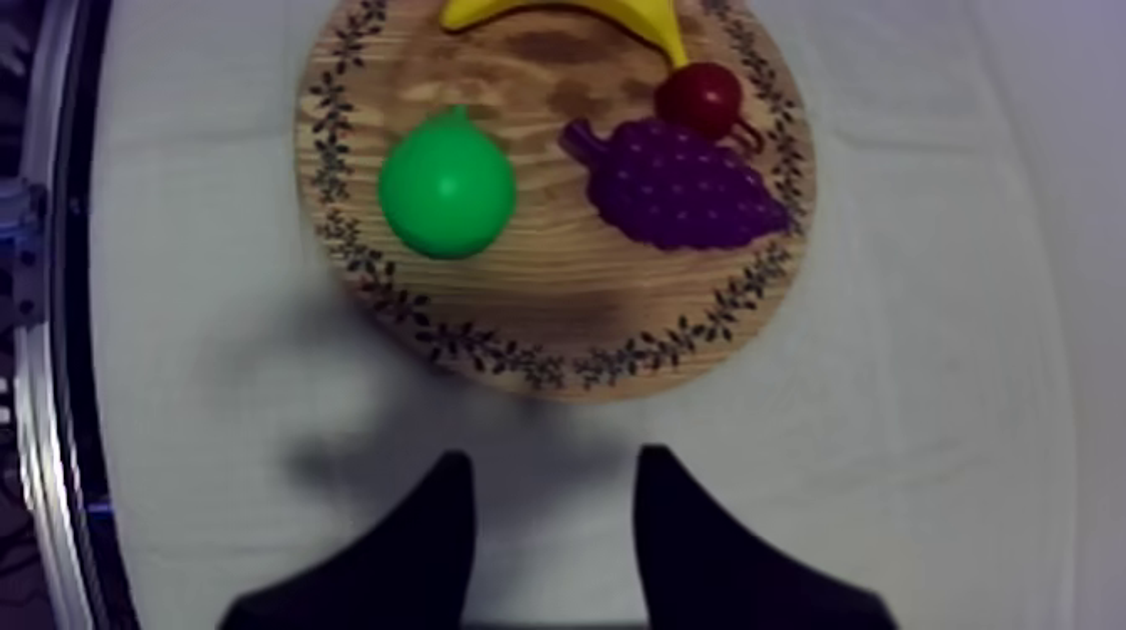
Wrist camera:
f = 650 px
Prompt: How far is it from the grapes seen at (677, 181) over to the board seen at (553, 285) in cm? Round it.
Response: roughly 8 cm

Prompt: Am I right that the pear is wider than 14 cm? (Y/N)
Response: N

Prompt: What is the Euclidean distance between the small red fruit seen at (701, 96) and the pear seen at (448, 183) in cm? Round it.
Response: I'd say 15 cm.

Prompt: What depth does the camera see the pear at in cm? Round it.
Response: About 27 cm from the camera.

